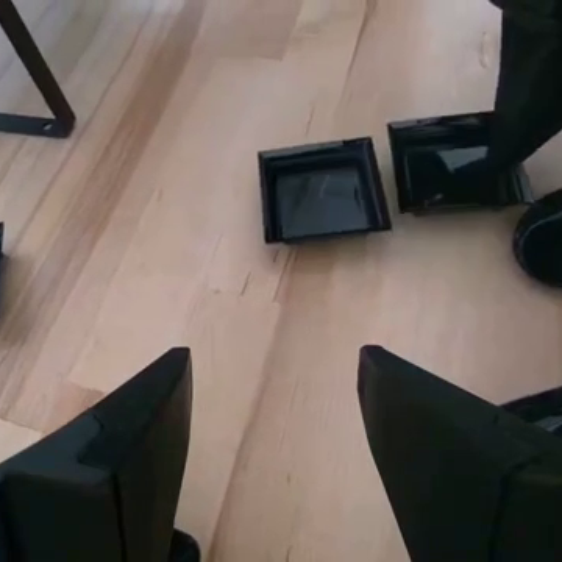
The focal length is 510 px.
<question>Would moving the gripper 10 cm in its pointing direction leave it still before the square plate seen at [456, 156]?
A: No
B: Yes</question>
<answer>B</answer>
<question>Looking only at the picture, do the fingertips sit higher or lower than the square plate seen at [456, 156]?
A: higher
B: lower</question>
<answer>B</answer>
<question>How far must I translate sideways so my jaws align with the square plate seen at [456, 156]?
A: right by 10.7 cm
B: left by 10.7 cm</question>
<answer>A</answer>
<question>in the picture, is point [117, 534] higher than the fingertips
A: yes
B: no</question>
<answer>B</answer>
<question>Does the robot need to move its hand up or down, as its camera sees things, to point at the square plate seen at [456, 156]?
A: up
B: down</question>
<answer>A</answer>
